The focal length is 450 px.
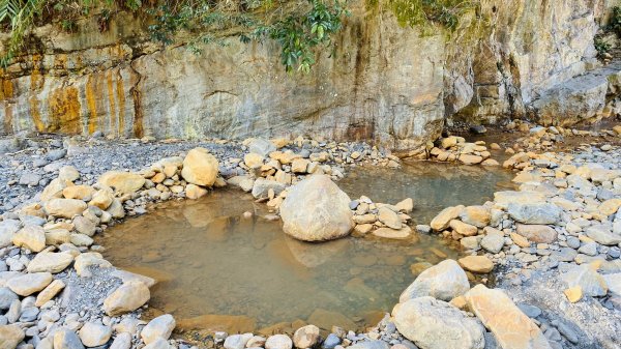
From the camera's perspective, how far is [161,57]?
634 cm

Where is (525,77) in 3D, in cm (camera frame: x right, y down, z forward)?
(430, -195, 891)

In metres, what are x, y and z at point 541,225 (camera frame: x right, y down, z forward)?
(2.12, 0.46, 4.07)

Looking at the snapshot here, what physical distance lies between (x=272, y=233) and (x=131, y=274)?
1.42 metres

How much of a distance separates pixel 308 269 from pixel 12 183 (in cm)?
336

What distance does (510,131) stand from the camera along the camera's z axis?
27.6 ft

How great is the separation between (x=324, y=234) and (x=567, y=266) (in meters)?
1.98

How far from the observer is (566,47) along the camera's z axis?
30.8 ft

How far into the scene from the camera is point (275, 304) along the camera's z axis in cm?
320

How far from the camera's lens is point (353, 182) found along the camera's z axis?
5.76m

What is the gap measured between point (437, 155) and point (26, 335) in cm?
563

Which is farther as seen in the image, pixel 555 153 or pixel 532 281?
pixel 555 153

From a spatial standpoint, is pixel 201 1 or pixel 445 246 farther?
pixel 201 1

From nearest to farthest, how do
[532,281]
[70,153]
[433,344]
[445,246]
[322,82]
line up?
[433,344]
[532,281]
[445,246]
[70,153]
[322,82]

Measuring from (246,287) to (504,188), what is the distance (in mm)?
3653

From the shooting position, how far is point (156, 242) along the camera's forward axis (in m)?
4.06

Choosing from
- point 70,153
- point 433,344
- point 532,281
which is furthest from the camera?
point 70,153

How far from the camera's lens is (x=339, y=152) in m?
6.64

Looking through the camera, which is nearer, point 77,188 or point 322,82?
point 77,188

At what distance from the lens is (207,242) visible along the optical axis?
4113 mm

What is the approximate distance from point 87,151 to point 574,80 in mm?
9282

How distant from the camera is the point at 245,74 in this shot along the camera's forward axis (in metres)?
6.60

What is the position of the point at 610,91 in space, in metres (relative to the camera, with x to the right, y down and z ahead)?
(6.19, -1.71, 9.21)
